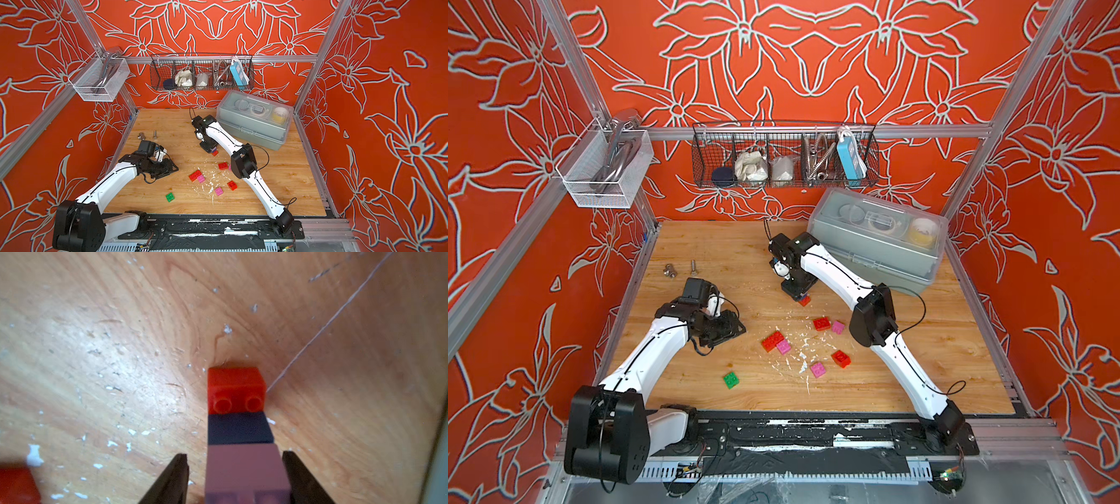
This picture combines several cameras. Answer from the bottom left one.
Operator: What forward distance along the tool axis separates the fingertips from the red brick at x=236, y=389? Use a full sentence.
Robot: The forward offset of the red brick at x=236, y=389 from the gripper's fingertips along the approach axis is 1.1 cm.
